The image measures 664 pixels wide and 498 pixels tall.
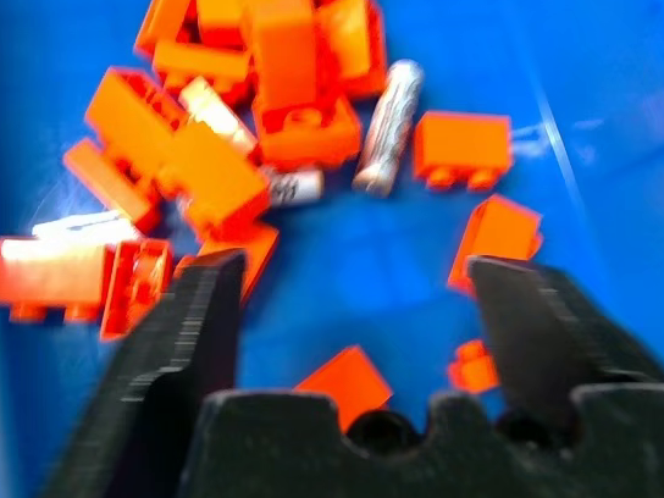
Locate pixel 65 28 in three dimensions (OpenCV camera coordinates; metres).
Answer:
(-0.091, -0.075, 0.162)

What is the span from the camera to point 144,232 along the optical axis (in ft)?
0.481

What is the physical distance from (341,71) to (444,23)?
6.0 cm

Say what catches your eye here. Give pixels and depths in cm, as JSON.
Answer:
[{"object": "silvery battery", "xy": [387, 127], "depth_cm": 16.0}]

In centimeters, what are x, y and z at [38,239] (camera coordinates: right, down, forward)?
(-8.2, -0.3, 13.2)

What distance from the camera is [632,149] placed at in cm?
15.4

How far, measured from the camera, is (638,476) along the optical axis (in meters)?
0.052

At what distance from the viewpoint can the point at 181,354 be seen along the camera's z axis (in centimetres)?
6.6

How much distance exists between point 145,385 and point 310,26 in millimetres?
113

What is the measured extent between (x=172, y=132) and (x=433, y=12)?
4.54 inches

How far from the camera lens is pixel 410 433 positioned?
6.0 centimetres

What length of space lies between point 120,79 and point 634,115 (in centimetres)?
15.8

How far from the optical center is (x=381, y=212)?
0.165 metres

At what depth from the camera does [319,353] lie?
0.495 ft

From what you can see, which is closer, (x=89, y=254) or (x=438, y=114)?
(x=89, y=254)

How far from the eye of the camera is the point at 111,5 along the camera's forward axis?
0.547 ft

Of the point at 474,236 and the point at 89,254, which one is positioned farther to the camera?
the point at 474,236
